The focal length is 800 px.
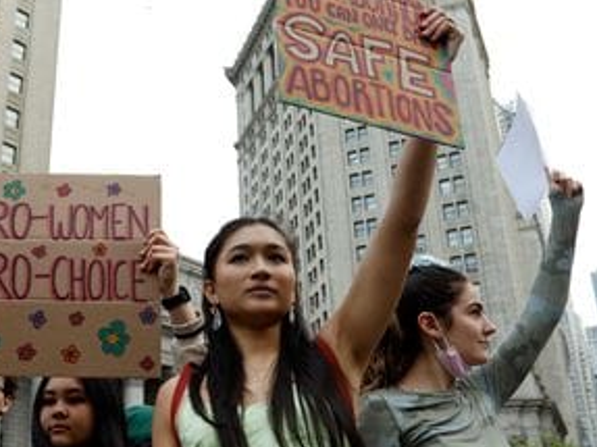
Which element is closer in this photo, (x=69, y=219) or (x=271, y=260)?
(x=271, y=260)

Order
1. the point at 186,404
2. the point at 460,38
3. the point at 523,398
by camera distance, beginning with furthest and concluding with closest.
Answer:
the point at 523,398 → the point at 460,38 → the point at 186,404

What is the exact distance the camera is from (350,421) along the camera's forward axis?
271 cm

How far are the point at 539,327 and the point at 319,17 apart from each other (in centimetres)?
202

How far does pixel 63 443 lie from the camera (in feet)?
12.4

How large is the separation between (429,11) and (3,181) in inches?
101

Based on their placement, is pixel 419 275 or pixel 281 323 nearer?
pixel 281 323

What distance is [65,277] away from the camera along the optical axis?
4339 millimetres

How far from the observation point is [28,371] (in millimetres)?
4084

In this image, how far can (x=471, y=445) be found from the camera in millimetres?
3598

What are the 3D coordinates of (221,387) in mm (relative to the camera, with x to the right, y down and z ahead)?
(-262, 556, 2717)

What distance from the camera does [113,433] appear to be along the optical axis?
387 centimetres

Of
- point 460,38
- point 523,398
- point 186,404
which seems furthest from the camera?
point 523,398

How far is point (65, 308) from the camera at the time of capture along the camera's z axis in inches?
166

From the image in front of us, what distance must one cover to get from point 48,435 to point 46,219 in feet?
4.24

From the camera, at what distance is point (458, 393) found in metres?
3.92

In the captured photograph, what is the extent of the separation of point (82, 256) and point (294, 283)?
1.78 meters

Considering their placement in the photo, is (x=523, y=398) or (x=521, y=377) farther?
(x=523, y=398)

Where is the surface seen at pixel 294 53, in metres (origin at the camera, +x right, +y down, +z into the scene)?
(-0.02, -0.80, 3.73)

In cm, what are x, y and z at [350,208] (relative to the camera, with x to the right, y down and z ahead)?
(501, -143, 7829)

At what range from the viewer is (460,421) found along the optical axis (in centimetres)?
372

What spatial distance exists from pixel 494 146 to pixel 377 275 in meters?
80.4

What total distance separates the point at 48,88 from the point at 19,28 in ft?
15.4
